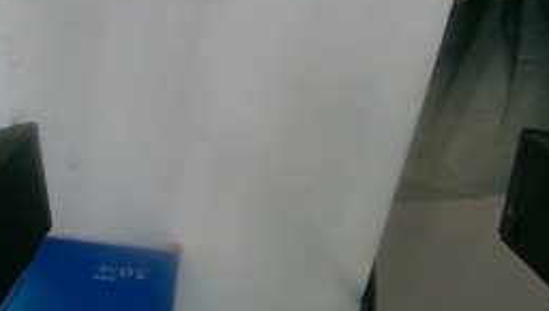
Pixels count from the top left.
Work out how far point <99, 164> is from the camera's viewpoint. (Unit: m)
Estimated at 0.299 m.
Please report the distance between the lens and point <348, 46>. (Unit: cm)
It's about 28.9 cm away.
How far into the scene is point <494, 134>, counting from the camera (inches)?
17.8 in from the camera.
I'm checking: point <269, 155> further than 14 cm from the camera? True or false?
true
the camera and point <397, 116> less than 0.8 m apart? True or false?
true
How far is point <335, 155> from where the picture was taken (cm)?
Depth: 31.8 cm.
